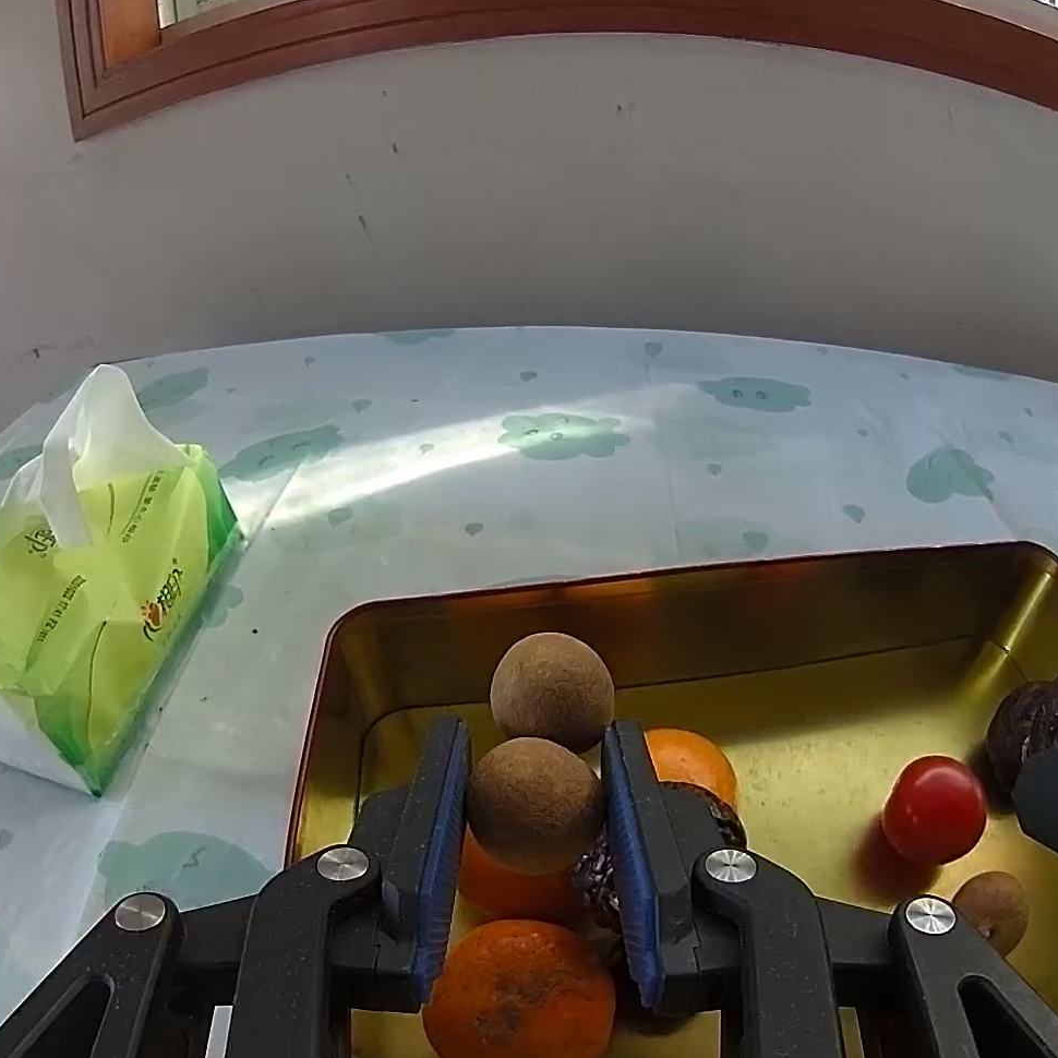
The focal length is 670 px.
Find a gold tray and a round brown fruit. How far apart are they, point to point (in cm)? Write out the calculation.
Gold tray: pixel (829, 672), depth ~ 21.2 cm
Round brown fruit: pixel (550, 682), depth ~ 11.9 cm
Gap in the image plane ~ 9.9 cm
Depth gap = 21.2 - 11.9 = 9.3 cm
Distance = sqrt(gap in the image plane**2 + depth gap**2) = sqrt(9.9**2 + 9.3**2) = 13.6 cm
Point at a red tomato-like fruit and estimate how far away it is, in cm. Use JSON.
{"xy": [932, 820], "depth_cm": 14.5}
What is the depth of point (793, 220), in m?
0.465
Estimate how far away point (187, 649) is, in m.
0.232
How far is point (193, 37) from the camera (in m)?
0.411
